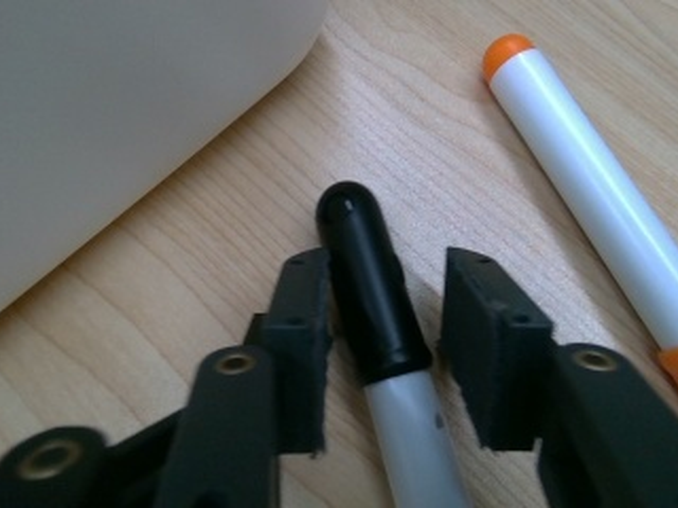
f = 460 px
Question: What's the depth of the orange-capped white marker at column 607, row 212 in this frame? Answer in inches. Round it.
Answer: 4

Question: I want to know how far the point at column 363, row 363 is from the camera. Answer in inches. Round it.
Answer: 3

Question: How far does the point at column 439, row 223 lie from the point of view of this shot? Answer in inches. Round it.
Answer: 5

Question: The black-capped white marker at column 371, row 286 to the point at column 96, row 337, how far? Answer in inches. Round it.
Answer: 3

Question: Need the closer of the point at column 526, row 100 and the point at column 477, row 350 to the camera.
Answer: point at column 477, row 350

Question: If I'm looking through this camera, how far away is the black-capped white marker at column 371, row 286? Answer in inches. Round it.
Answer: 3

